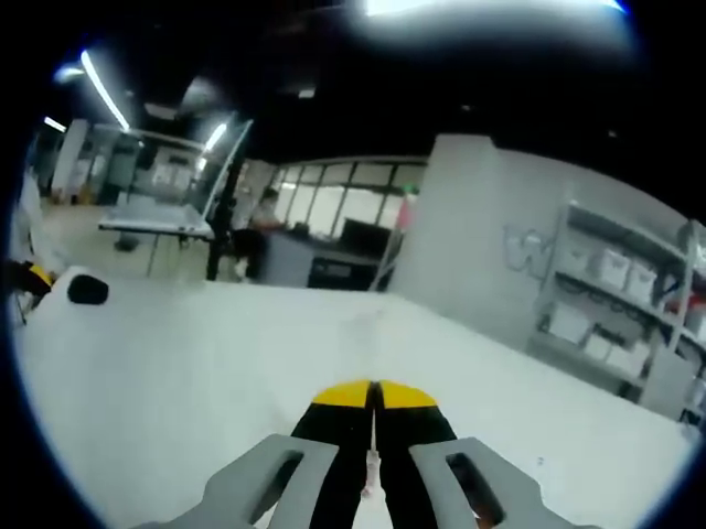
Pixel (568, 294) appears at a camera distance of 202.1 cm.
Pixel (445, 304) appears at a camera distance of 297.0 cm.
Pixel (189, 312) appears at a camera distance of 32.0 cm.
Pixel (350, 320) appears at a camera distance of 59.3 cm.
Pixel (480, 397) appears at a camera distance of 36.7 cm.
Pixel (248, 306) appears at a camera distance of 44.8 cm.
